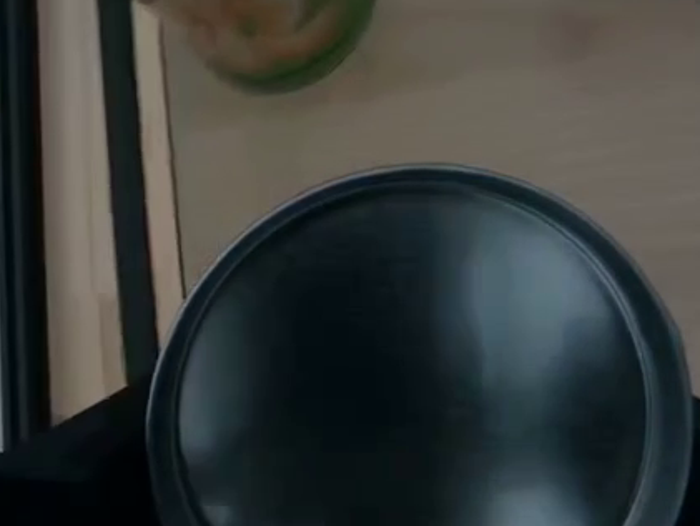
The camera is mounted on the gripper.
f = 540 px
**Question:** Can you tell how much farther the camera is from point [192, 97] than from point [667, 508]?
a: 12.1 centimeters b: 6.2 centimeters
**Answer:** a

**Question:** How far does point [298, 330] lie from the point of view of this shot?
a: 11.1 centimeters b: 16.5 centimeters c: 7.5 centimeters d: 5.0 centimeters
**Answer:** c

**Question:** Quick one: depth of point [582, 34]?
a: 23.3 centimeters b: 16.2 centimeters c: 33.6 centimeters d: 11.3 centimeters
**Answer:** b

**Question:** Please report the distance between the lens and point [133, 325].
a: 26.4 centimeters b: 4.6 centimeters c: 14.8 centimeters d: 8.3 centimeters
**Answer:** c

